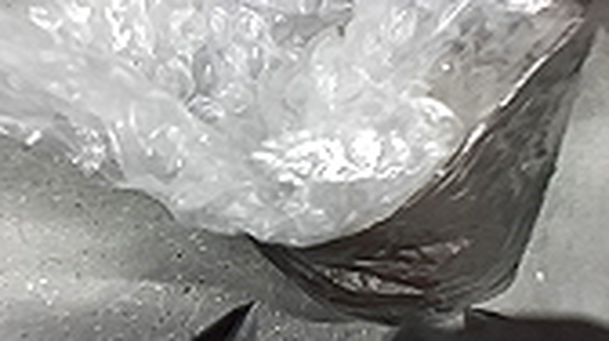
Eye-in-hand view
depth reading for the point at (288, 284): 375 millimeters
depth to the point at (132, 252): 293 millimeters
the point at (27, 241) camera range: 256 millimeters
distance camera to the point at (9, 154): 247 millimeters
the point at (135, 277) z-depth: 296 millimeters
